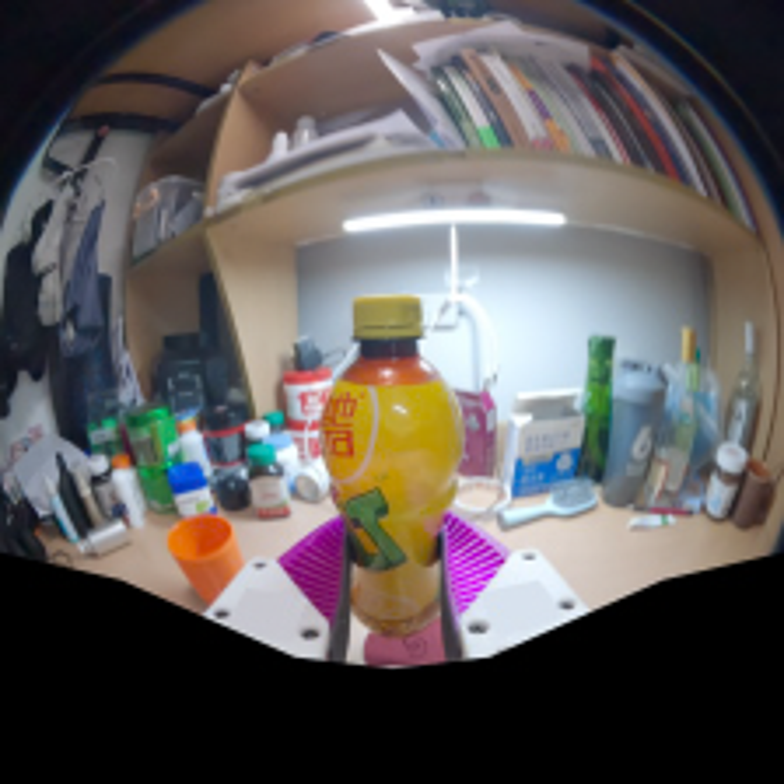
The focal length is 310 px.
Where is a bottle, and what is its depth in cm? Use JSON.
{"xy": [390, 425], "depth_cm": 8.7}
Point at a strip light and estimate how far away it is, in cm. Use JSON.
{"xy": [495, 215], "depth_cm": 33.8}
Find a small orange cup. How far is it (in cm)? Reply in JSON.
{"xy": [204, 547], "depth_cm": 24.9}
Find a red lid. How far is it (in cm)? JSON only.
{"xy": [323, 372], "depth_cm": 58.5}
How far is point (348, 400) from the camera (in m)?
0.09
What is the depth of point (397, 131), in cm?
18.9
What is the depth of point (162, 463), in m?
0.36
